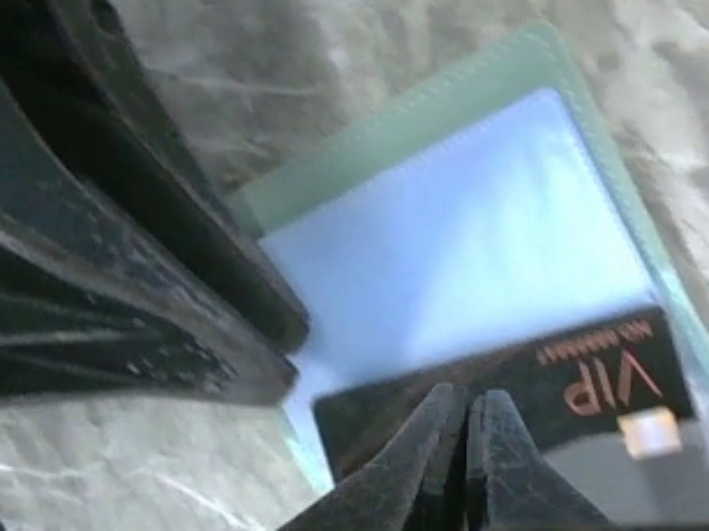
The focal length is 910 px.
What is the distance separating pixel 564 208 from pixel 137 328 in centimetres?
8.6

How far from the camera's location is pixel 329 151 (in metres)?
0.214

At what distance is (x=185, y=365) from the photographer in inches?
6.77

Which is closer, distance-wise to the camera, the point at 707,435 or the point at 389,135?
the point at 707,435

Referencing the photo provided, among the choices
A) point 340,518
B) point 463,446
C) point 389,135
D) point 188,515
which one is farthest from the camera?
point 188,515

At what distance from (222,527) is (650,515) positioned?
11.5 cm

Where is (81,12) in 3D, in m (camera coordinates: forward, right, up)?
(0.144, -0.040, 0.038)

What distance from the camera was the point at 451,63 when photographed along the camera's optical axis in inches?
7.86

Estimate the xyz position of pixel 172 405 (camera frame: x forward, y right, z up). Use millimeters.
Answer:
(243, -46, -36)

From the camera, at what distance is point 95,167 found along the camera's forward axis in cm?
15.5

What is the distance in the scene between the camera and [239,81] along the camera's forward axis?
0.722 ft

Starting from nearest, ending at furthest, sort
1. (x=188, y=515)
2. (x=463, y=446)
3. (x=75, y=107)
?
(x=463, y=446)
(x=75, y=107)
(x=188, y=515)

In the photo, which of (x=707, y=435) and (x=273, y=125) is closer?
(x=707, y=435)

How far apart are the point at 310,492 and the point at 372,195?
3.10 inches

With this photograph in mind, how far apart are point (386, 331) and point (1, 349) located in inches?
3.21

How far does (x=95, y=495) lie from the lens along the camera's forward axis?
257 mm

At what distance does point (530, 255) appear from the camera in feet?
0.627

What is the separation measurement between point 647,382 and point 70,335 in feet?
0.359

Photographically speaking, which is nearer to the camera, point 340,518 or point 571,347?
point 340,518

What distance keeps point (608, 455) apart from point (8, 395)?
0.115 metres

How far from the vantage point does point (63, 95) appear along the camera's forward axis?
14.7 cm

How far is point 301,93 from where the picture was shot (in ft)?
0.704

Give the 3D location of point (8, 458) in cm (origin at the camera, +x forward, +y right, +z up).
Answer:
(26.6, -9.4, -5.3)
